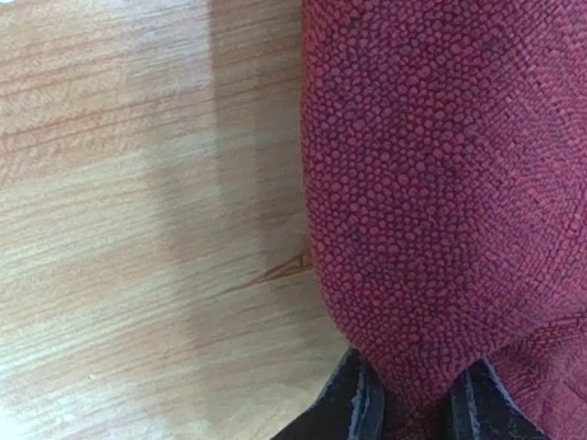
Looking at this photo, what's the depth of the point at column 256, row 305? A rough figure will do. Approx. 137mm
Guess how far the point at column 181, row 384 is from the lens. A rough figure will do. Approx. 138mm
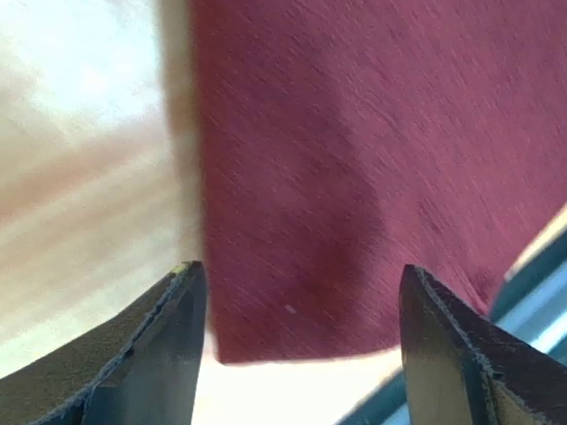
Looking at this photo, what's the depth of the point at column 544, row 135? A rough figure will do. Approx. 252mm
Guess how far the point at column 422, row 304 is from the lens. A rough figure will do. Approx. 118mm
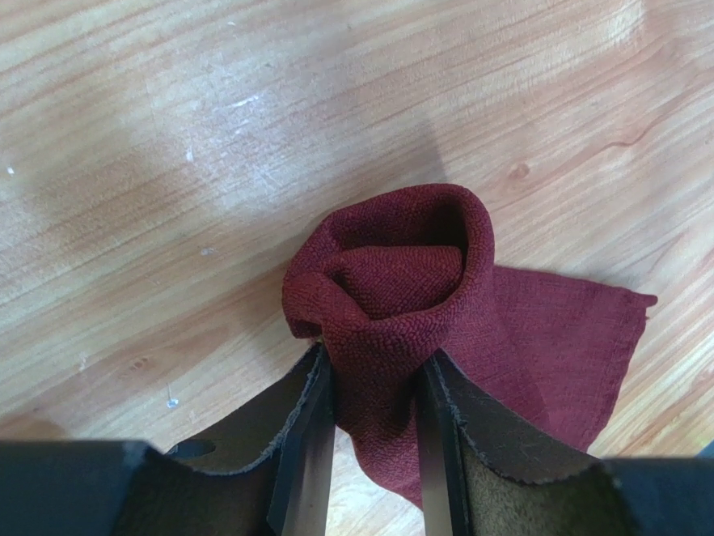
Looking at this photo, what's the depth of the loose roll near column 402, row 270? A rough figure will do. Approx. 138mm
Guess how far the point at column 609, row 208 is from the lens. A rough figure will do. Approx. 210mm
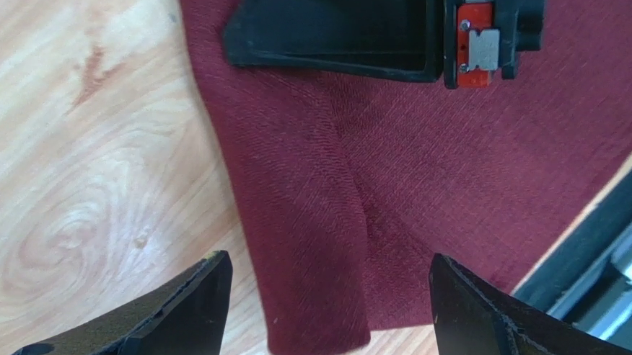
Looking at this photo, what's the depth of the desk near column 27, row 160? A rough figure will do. Approx. 183mm
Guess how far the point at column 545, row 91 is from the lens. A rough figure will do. Approx. 221mm
